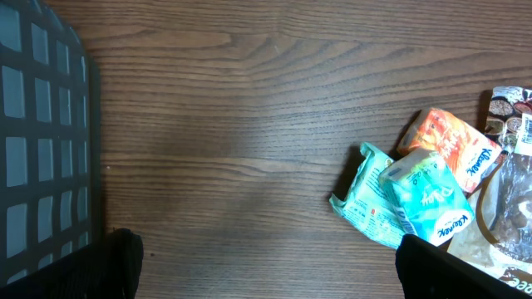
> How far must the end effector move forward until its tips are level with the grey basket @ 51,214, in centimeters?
6.2
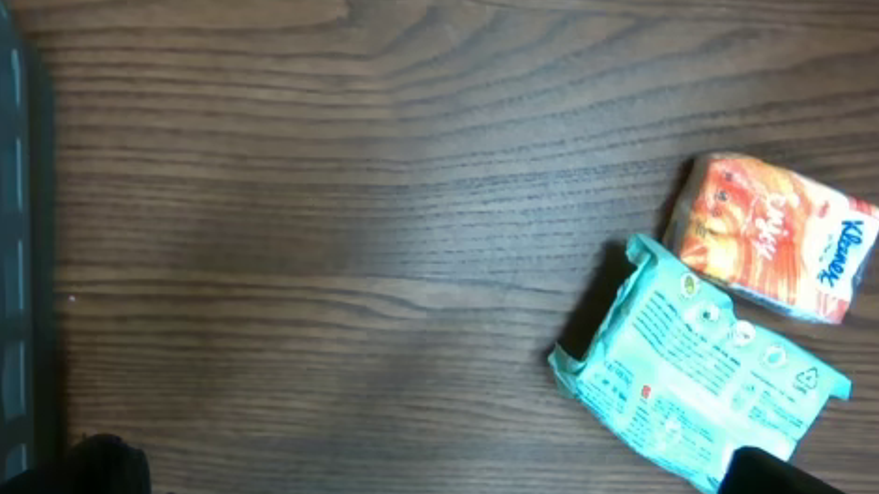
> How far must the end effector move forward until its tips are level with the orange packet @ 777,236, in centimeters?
15.8
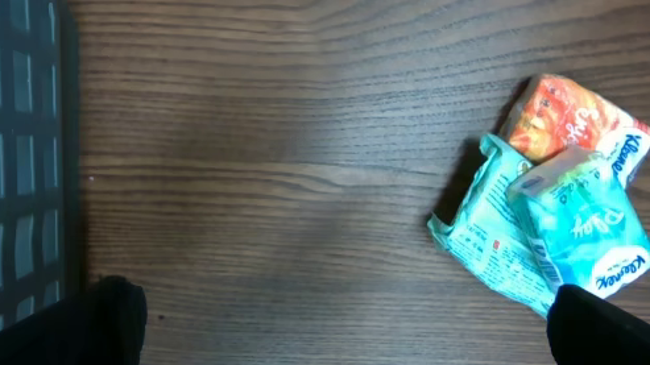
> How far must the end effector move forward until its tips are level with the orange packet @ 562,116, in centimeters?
16.3
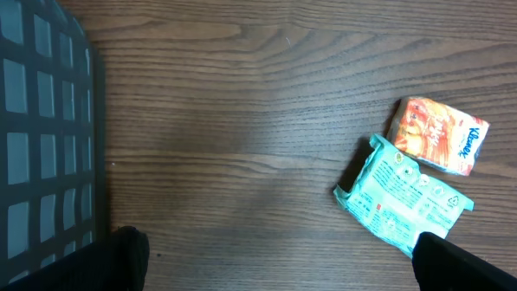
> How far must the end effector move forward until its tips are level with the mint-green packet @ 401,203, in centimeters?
13.1
